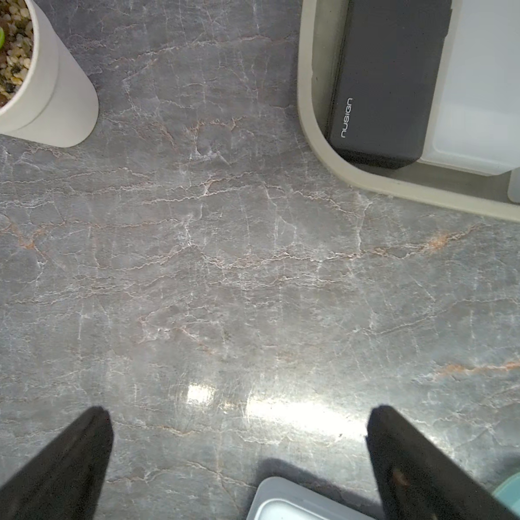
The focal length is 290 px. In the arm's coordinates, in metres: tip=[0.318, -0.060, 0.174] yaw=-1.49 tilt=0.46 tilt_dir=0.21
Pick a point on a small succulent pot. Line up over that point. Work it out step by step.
Small succulent pot: at (49, 114)
Where the gripper would land: (246, 314)
Gap right in the picture ~ -0.138 m
Gap up in the picture ~ 0.146 m
Picture right, in the arm's axes = (cos(yaw), sin(yaw)) = (cos(-1.49), sin(-1.49)) = (0.081, -0.997)
Picture up, in the arm's axes = (-sin(yaw), cos(yaw)) = (0.997, 0.081)
Move = gap right * picture right + gap up * picture up = -0.138 * (0.081, -0.997) + 0.146 * (0.997, 0.081) = (0.134, 0.149) m
Target = tip + move = (0.318, -0.060) + (0.134, 0.149) = (0.452, 0.089) m
Length of the move = sqrt(0.134**2 + 0.149**2) = 0.200 m
Lined up to begin with (within 0.02 m)? 0.200 >= 0.02, so no
